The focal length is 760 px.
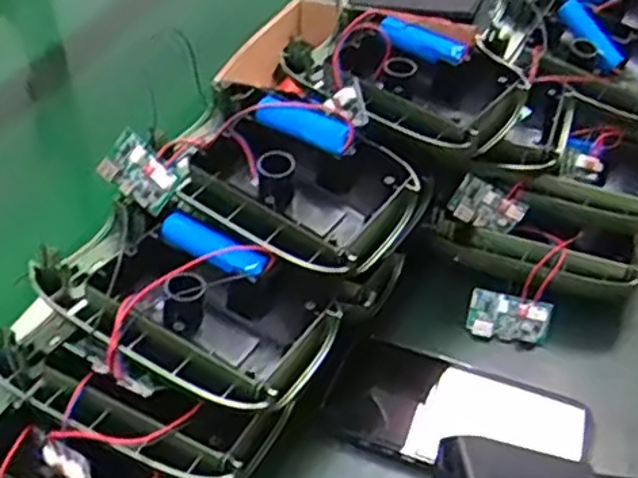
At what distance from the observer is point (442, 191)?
24.46 inches

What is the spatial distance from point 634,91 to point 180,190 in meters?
0.36

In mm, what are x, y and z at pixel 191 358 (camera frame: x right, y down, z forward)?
(-64, 60, 385)

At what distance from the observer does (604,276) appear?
52.5 centimetres

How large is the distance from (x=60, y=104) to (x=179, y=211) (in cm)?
77.1

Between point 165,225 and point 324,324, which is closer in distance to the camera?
point 324,324

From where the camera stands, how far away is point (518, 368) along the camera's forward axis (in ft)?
1.70

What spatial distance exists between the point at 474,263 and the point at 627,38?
0.23 metres

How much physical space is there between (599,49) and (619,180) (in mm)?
106

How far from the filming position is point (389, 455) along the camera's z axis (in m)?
0.45

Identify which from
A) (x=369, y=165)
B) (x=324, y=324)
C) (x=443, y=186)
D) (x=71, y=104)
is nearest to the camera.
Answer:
(x=324, y=324)

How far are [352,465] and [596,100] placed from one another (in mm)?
319

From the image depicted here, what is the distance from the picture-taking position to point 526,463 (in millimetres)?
341

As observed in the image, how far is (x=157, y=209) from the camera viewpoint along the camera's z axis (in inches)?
17.72

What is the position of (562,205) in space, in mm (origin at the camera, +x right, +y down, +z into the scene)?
(174, -24, 535)

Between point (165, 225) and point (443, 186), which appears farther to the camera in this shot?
point (443, 186)

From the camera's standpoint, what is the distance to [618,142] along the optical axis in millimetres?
574

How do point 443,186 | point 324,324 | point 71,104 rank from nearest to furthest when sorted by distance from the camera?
point 324,324, point 443,186, point 71,104

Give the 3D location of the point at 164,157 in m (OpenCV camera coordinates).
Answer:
(-0.092, -0.049, 0.456)

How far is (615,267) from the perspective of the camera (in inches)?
20.39

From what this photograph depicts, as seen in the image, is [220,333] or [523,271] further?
[523,271]

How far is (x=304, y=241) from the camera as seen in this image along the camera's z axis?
42.1 cm

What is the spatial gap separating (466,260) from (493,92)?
0.399 ft
